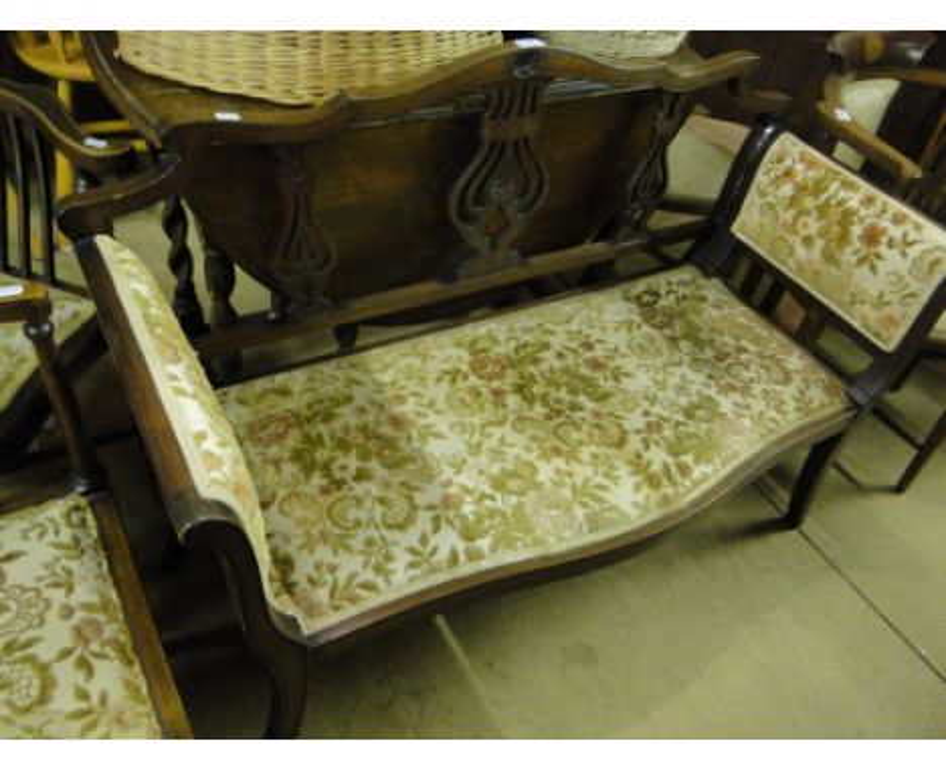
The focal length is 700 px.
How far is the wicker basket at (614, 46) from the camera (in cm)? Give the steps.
Edges: (541, 35), (688, 35)
Physical span ≈ 22.6 cm
Span in the image = 688 − 541 = 147 px
Distance = focal length × physical span ÷ span in the image = 700 × 22.6 ÷ 147 = 107.6 cm
